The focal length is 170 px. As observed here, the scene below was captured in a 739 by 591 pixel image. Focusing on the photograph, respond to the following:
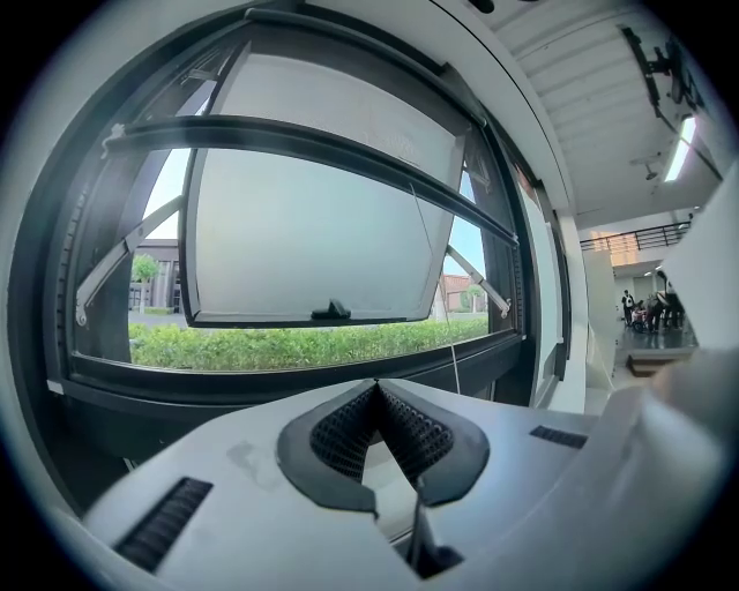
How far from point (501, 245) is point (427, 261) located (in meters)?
0.270

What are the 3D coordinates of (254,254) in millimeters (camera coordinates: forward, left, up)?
(380, 299, 98)

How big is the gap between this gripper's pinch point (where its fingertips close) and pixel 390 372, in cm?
8.0

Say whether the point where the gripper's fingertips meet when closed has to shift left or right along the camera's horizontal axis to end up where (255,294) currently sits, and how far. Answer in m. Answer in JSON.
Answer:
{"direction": "left", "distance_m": 0.319}

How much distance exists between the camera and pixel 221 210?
30.9 centimetres

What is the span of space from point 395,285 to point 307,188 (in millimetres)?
408

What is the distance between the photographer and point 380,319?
60.5 cm

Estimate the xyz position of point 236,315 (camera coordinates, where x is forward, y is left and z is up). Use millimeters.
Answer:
(390, 366, -58)

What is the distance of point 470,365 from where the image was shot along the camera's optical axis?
0.250 meters

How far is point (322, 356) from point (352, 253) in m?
0.831

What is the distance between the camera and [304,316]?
0.480 metres

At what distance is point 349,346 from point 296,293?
90.7 cm

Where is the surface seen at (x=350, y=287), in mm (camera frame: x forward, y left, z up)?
(533, 74, 18)

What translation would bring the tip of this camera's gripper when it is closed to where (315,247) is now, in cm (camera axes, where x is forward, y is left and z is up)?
(34.1, 16.7, 17.9)

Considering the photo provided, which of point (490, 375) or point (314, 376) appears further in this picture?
point (490, 375)

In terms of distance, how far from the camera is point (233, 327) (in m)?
0.388

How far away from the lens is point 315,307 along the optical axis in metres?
0.495

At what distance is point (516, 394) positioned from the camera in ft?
1.280

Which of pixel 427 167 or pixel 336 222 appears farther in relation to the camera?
pixel 427 167

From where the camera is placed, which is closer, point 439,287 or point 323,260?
point 323,260

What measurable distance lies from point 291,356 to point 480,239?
1181mm

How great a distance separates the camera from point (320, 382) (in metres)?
0.146

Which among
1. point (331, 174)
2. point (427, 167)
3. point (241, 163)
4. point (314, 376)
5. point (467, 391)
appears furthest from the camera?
point (427, 167)

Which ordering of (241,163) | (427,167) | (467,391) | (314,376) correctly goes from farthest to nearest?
(427,167) → (241,163) → (467,391) → (314,376)

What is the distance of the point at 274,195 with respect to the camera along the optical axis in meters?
0.361

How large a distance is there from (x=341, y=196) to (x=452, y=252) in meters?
0.432

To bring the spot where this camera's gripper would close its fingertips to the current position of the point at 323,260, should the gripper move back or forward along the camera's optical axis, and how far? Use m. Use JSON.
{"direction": "forward", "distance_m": 0.362}
